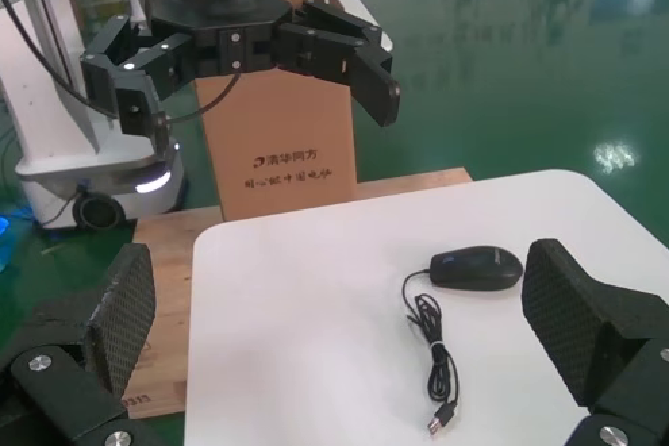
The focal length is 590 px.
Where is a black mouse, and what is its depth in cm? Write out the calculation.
Pixel: (476, 268)
Edge pixels: (474, 246), (474, 291)
Apparent span = 291 − 246 = 45 px
Real span ≈ 5.2 cm
Depth = focal length × real span / apparent span = 590 × 5.2 / 45 = 68.2 cm
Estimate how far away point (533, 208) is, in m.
0.81
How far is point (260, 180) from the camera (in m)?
1.60
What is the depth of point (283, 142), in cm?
153.9
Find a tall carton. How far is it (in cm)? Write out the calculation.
Pixel: (277, 154)
Edge pixels: (208, 153), (353, 129)
Apparent span = √((353 − 208)² + (153 − 129)²) = 147 px
Real span ≈ 38.3 cm
Depth = focal length × real span / apparent span = 590 × 38.3 / 147 = 153.7 cm
